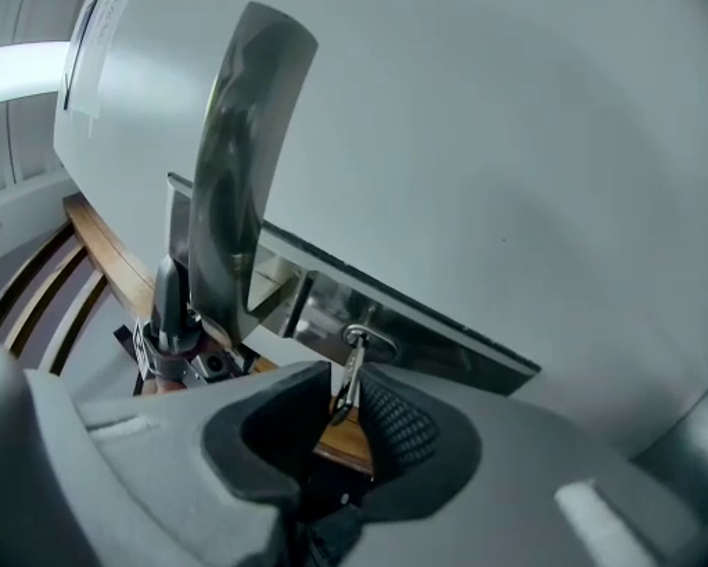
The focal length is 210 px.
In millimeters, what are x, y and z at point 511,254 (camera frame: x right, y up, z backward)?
(87, 14, -100)

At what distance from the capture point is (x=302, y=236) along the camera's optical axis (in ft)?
0.41

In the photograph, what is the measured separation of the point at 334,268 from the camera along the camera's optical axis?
4.72 inches

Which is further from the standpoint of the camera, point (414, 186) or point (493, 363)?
point (493, 363)

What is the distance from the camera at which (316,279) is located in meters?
0.12

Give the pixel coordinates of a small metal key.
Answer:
[352,370]

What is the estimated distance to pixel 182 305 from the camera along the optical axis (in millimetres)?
164

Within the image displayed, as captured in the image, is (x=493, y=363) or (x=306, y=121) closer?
(x=306, y=121)

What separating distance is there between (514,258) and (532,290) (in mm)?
26

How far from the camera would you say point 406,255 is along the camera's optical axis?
4.58 inches

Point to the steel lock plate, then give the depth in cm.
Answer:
(316, 289), 12.4 cm

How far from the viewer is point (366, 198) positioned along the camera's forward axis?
10.7 centimetres

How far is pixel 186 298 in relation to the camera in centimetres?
16.4

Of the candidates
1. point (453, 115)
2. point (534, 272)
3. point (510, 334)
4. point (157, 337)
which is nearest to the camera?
point (453, 115)

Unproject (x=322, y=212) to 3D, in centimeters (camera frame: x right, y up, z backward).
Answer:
(-1.9, 4.1, -11.7)

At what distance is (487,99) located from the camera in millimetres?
68

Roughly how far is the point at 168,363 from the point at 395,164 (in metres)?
0.28

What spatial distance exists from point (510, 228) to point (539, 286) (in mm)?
43

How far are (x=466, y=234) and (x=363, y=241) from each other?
0.187ft
